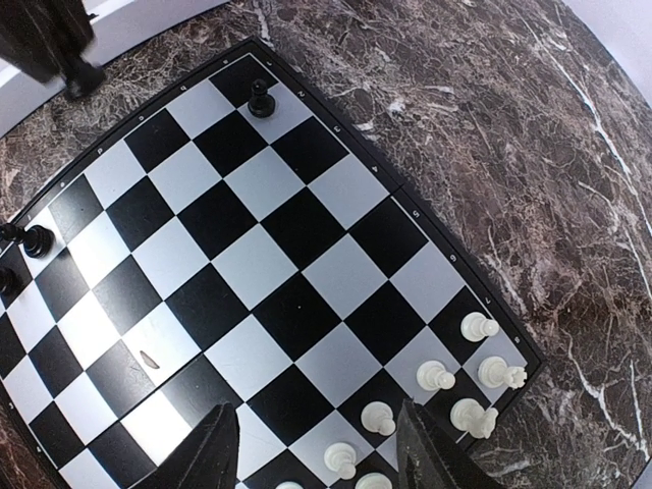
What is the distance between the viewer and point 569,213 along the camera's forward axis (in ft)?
0.700

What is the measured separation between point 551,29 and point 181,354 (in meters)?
0.432

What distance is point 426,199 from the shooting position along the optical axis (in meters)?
0.204

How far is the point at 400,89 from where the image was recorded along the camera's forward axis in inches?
8.66

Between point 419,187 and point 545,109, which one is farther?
point 545,109

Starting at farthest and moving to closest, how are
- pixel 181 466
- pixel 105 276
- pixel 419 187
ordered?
pixel 419 187 > pixel 105 276 > pixel 181 466

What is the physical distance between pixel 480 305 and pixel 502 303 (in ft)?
0.052

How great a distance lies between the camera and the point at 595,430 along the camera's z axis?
181 mm

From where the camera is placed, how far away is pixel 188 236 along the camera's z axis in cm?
17.1

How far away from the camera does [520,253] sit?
0.665 ft

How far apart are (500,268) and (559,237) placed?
0.202 feet

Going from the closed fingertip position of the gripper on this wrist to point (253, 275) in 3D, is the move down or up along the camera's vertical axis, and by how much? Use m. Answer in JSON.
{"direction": "up", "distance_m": 0.037}

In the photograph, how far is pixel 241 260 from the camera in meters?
0.171

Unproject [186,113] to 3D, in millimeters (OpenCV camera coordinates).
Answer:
(-76, -77, 186)

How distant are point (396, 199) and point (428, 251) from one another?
33 mm

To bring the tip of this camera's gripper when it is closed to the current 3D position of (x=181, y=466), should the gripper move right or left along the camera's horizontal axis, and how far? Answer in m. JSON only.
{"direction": "left", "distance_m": 0.029}

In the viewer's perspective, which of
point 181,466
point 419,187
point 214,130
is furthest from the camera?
point 419,187

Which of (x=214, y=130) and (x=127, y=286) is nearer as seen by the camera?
(x=127, y=286)

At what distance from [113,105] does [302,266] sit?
17.5 cm

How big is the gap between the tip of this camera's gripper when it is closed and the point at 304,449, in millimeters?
78

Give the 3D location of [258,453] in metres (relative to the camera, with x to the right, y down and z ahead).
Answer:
(-0.029, 0.104, 0.151)

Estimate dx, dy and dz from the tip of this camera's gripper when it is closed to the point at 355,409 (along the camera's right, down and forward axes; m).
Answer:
(0.019, 0.029, 0.066)

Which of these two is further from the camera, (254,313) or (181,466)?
(254,313)

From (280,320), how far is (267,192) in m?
0.066

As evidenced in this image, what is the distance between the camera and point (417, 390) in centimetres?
16.4

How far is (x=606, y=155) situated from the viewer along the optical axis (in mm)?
231

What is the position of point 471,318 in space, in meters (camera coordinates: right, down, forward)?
(0.082, 0.039, 0.170)
